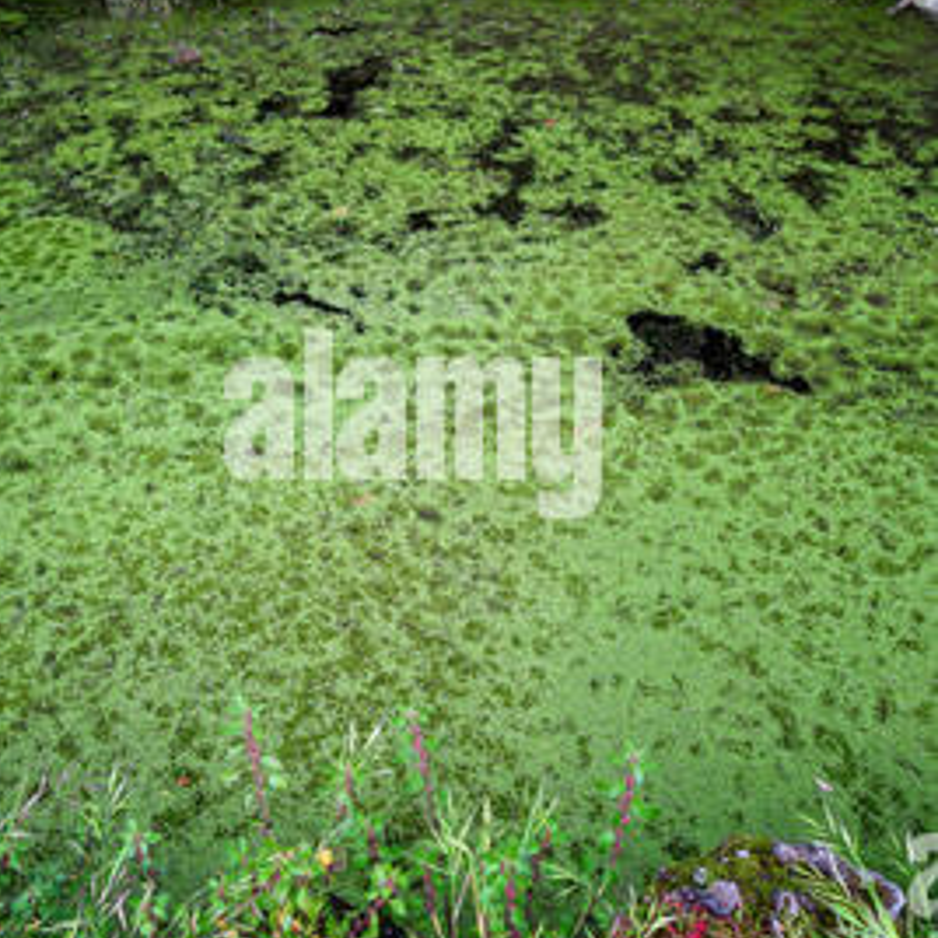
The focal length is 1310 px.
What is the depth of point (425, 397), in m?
2.54
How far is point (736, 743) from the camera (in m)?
2.01
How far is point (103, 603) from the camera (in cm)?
218.5
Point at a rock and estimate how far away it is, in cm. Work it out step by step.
Pixel: (841, 873)
Endpoints: (775, 845), (904, 901)
Apparent size = sqrt((904 - 775)^2 + (901 - 845)^2) = 141 px
Actual size: about 19.0 cm
Distance from the camera = focal length * actual size / apparent size = 1310 * 19.0 / 141 = 176.5 cm
